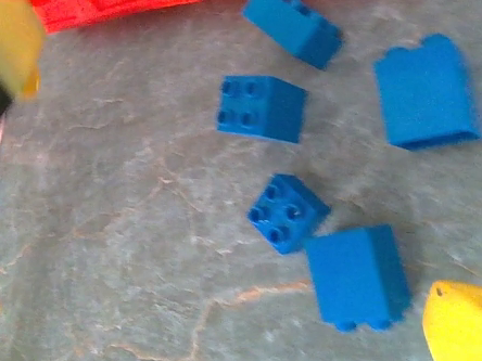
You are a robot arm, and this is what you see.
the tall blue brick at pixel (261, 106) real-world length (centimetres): 4.7
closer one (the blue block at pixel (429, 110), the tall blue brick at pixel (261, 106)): blue block
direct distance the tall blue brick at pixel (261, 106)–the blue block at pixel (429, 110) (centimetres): 7.9
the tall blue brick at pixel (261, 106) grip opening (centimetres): 3.1
